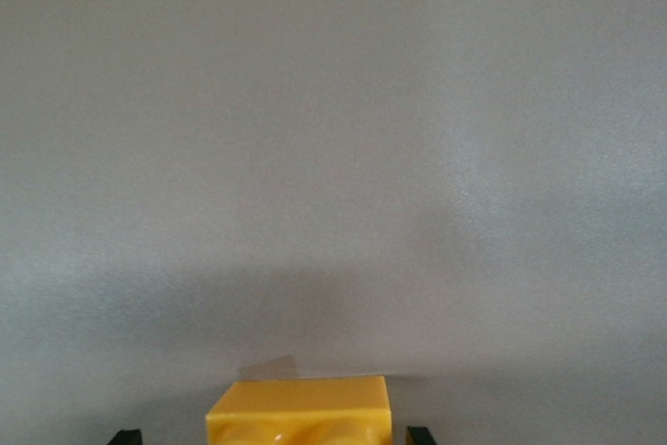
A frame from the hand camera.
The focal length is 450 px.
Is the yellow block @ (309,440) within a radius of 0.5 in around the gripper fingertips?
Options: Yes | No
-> No
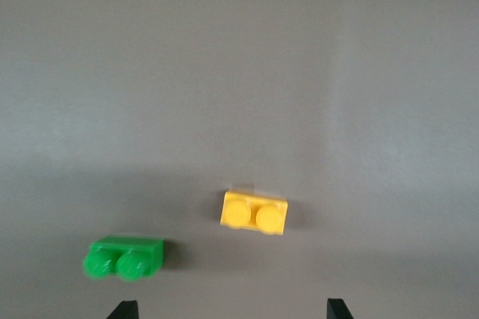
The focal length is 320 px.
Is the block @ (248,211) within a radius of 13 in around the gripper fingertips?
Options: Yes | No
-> Yes
